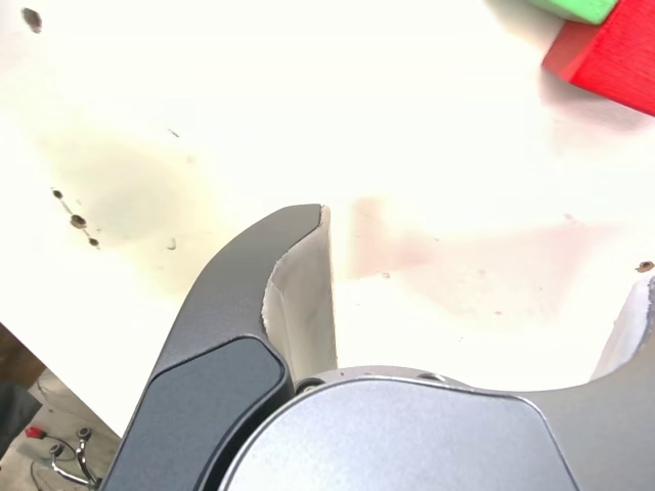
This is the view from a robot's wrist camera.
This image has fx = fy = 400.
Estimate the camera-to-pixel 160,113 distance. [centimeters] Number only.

21.1

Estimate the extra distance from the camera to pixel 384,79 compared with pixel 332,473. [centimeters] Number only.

13.0

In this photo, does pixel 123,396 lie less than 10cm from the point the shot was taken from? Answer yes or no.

no

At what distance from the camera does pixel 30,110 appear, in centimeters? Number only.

22.7

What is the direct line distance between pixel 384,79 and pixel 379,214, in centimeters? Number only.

6.9

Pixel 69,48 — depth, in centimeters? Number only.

20.3

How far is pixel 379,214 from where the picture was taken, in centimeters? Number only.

21.6

